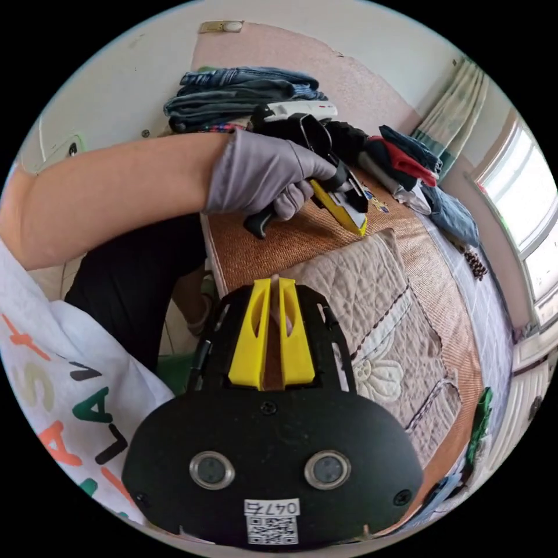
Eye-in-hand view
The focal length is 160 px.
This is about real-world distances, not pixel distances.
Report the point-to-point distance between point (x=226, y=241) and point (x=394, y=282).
31cm

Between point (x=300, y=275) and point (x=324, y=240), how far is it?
9cm

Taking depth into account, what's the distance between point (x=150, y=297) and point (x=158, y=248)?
9cm

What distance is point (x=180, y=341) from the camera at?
60cm

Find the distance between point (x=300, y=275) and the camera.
23cm

